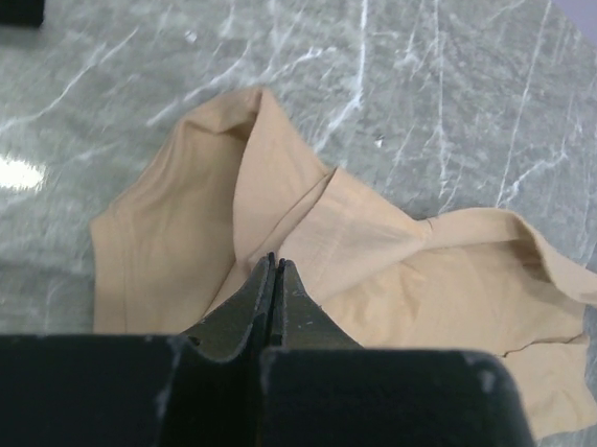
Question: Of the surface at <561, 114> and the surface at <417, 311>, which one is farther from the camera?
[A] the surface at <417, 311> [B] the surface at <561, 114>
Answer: [B] the surface at <561, 114>

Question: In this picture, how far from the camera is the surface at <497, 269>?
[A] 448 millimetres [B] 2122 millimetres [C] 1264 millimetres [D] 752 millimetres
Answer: [A] 448 millimetres

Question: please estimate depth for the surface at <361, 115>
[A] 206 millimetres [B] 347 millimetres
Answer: [B] 347 millimetres

